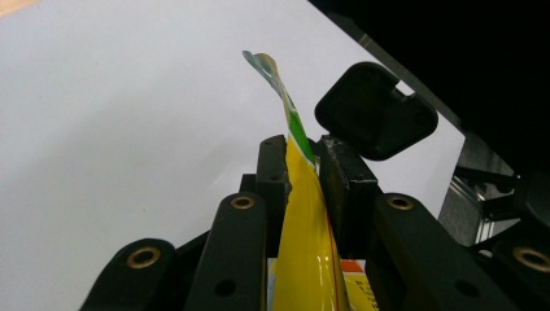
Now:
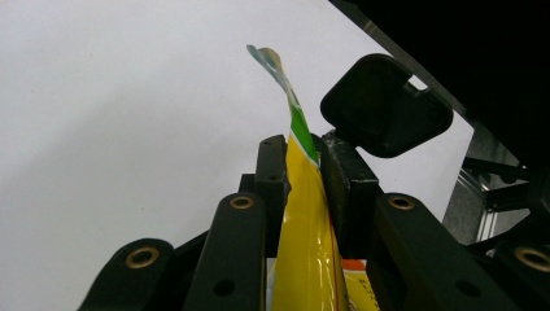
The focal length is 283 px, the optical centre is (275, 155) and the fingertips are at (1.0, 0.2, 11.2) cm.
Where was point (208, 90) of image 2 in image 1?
[207, 97]
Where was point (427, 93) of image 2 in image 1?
[413, 99]
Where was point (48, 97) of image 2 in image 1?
[54, 103]
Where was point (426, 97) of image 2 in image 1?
[412, 102]
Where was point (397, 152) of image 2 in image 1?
[388, 155]
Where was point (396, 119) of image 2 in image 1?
[385, 123]
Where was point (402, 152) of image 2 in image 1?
[393, 154]
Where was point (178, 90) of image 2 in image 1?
[178, 97]
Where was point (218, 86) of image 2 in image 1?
[217, 93]
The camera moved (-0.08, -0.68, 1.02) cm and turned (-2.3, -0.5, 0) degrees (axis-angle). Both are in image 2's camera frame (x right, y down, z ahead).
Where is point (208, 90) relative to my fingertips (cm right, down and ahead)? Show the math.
Match in image 1: (207, 97)
Lens distortion: small
Without the rotation = (207, 97) rotated by (2.3, 0.5, 0) degrees = (209, 85)
Parallax in y = 85 − 90 = -5 px, too small to triangulate
Depth by eye ≈ 30.0 cm
Right of the camera = (x − centre x) × depth / focal length = (208 − 275) × 30.0 / 283 = -7.1 cm
Down from the camera = (y − centre y) × depth / focal length = (90 − 155) × 30.0 / 283 = -6.9 cm
From the fingertips = (right, down, depth) − fingertips = (-7.1, -6.9, 30.0) − (1.0, 0.2, 11.2) = (-8.1, -7.1, 18.8) cm
Is that point where the fingertips would close? no
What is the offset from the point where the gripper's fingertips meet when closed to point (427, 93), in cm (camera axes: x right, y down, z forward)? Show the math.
Match in image 1: (413, 99)
Lens distortion: small
Without the rotation = (413, 99) rotated by (2.3, 0.5, 0) degrees = (417, 87)
Parallax in x = 417 − 427 = -10 px
Pixels from centre = 417 − 275 = 142 px
Depth = (focal length × move right − pixels from centre × move ahead) / parallax = (283 × (-0.08) − 142 × 1.02) / (-10) = (-22.64 − 144.84) / (-10) = -167.48 / (-10) = 16.7 cm
Right of the camera = (x − centre x) × depth / focal length = (427 − 275) × 16.7 / 283 = 9.0 cm
Down from the camera = (y − centre y) × depth / focal length = (93 − 155) × 16.7 / 283 = -3.7 cm
From the fingertips = (right, down, depth) − fingertips = (9.0, -3.7, 16.7) − (1.0, 0.2, 11.2) = (8.0, -3.9, 5.5) cm
Is that point where the fingertips would close? no
